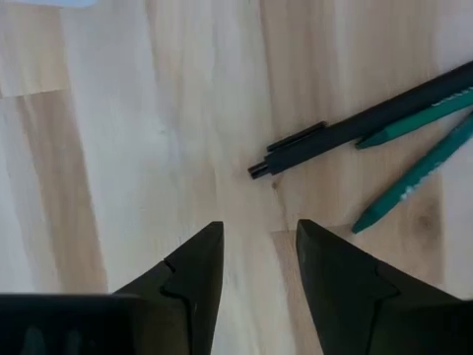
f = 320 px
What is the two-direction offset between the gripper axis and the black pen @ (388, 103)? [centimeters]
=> Right 6.0 cm, up 3.9 cm.
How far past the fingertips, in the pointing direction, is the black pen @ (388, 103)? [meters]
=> Roughly 0.051 m.
